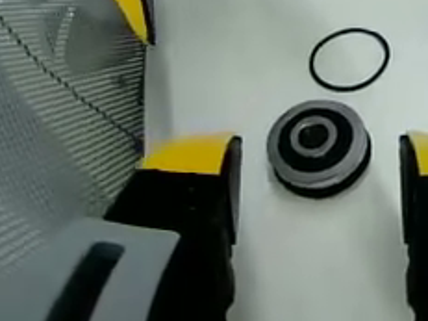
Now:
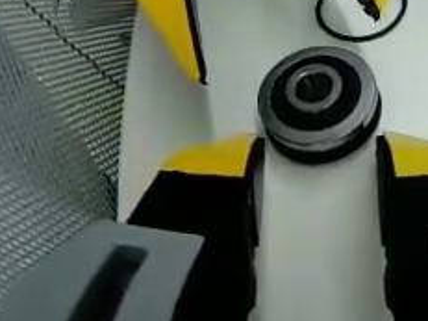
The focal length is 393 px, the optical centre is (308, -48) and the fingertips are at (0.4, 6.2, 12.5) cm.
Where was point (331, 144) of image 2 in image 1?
[330, 181]
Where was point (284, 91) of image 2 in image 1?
[288, 139]
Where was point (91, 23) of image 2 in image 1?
[87, 67]
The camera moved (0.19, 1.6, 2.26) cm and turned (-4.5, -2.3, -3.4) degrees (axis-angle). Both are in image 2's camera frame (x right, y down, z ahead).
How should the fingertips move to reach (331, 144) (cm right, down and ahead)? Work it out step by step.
Same point in image 1: (330, 181)
Lens distortion: too large to triangulate
Estimated depth ≈ 11.4 cm
Right of the camera ≈ 0.7 cm
Down from the camera ≈ 6.0 cm
Offset = (right, down, depth) − fingertips = (0.7, 6.0, 11.4) − (0.4, 6.2, 12.5) = (0.3, -0.2, -1.1) cm
Would the fingertips close on that exact spot? yes
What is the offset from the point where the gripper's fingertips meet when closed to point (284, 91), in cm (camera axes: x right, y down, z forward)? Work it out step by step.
Same point in image 1: (288, 139)
Lens distortion: too large to triangulate
Estimated depth ≈ 13.1 cm
Right of the camera ≈ -0.8 cm
Down from the camera ≈ 4.8 cm
Offset = (right, down, depth) − fingertips = (-0.8, 4.8, 13.1) − (0.4, 6.2, 12.5) = (-1.2, -1.4, 0.6) cm
Would the fingertips close on that exact spot? maybe
